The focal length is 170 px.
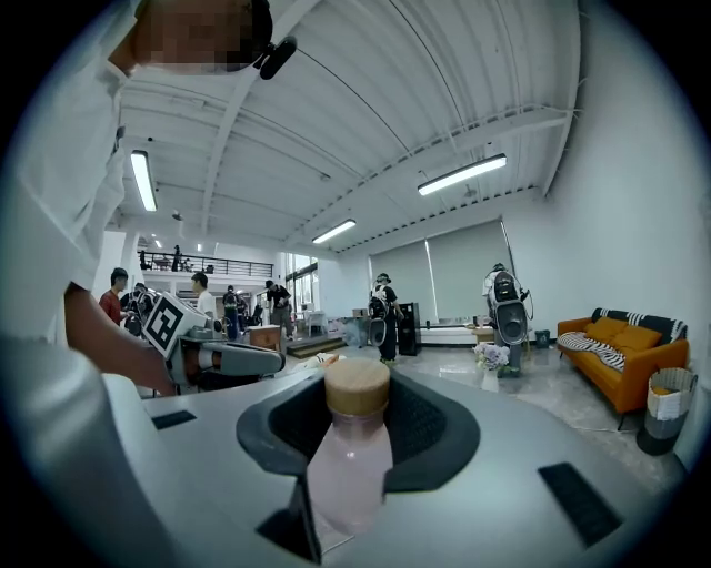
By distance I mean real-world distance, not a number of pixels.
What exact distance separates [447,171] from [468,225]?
163.2cm

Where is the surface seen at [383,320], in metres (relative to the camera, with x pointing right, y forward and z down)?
(0.463, 2.968, 0.657)

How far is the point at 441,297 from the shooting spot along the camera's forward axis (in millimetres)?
3805

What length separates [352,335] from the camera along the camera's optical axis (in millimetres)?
4597

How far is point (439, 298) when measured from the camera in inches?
151.24

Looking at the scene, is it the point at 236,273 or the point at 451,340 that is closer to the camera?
the point at 451,340

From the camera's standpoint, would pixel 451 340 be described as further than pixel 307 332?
No

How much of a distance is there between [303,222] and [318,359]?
2.84 meters

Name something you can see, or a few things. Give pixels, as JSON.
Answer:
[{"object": "pale pink bottle", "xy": [347, 460]}, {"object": "round wooden cap", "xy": [356, 387]}]

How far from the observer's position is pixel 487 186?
95.62 inches

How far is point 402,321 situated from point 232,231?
4417mm

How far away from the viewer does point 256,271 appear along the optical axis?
7.54 m

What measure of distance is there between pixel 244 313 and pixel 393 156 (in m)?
7.58

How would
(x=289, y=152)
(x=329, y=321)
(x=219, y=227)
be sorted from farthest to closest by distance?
(x=329, y=321) > (x=219, y=227) > (x=289, y=152)

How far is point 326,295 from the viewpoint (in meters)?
6.25

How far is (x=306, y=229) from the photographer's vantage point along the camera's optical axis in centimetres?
356.7

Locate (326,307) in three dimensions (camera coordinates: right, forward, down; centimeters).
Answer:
(-120.5, 619.3, 90.7)

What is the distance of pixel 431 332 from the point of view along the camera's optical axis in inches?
146.27
